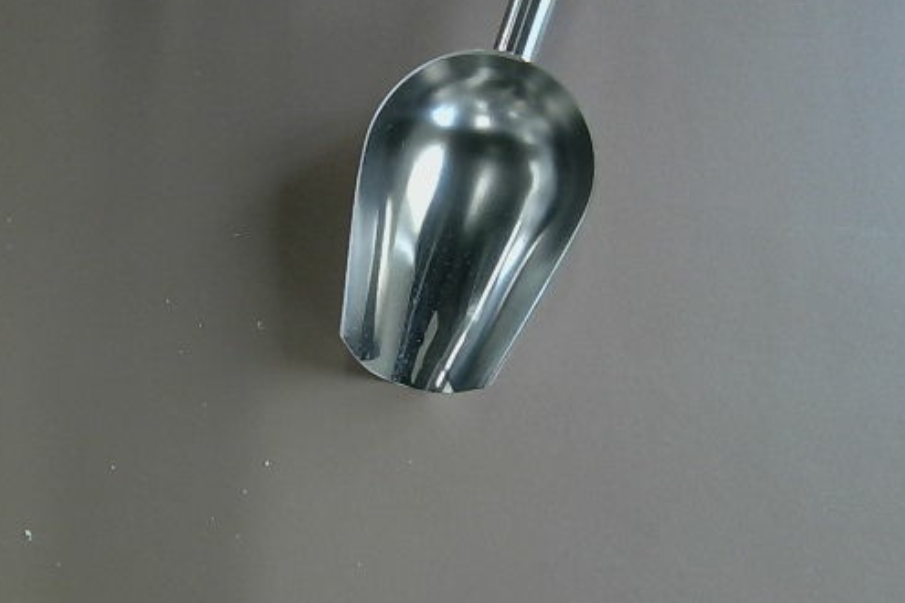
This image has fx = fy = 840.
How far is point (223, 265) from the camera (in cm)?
38.7
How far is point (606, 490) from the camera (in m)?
0.380
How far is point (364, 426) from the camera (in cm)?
38.3
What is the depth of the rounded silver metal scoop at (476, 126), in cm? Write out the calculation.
Real size ≈ 8.8 cm
Endpoints: (377, 111), (591, 145)
Apparent size = √((591 − 377)² + (145 − 111)²) = 217 px
Depth = focal length × real size / apparent size = 840 × 8.8 / 217 = 34.1 cm
